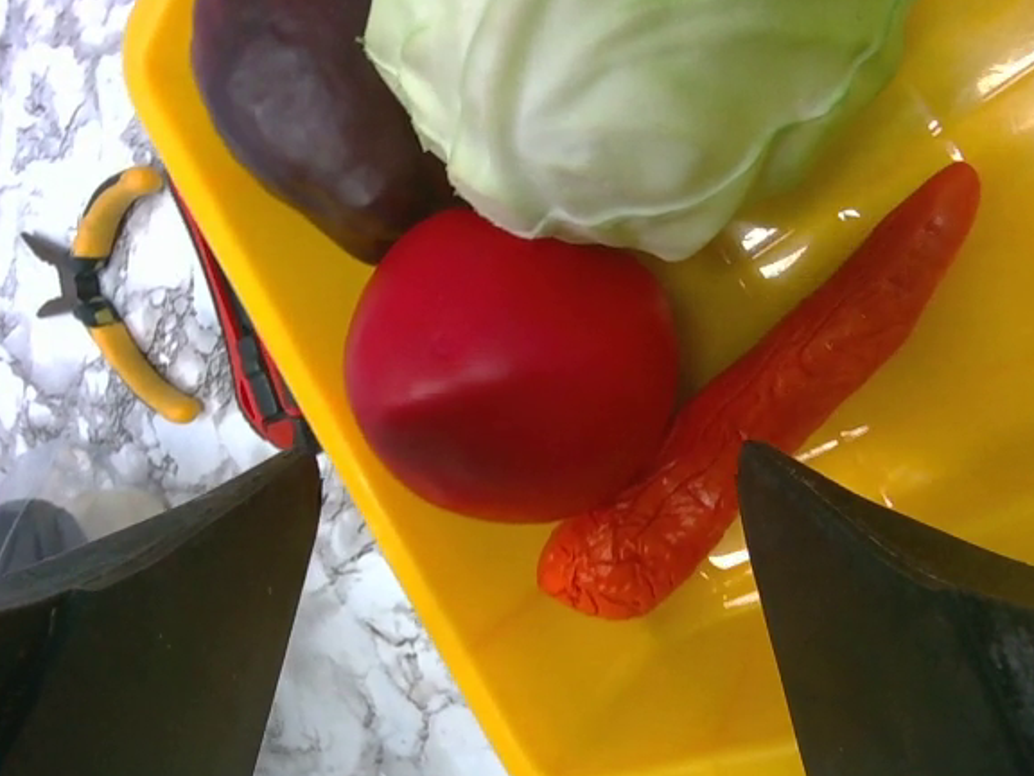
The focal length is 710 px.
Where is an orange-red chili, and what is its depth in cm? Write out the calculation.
Pixel: (776, 394)
Endpoints: (569, 604), (973, 219)
Apparent size = sqrt((973 - 569)**2 + (604 - 219)**2) = 558 px
True size ~ 13.1 cm
Depth = focal length * true size / apparent size = 710 * 13.1 / 558 = 16.7 cm
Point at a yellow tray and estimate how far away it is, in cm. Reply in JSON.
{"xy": [517, 670], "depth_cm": 18.6}
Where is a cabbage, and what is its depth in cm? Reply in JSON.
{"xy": [639, 61], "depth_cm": 9.9}
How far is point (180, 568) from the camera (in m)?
0.092
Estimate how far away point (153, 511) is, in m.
0.360
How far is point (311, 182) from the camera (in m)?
0.168
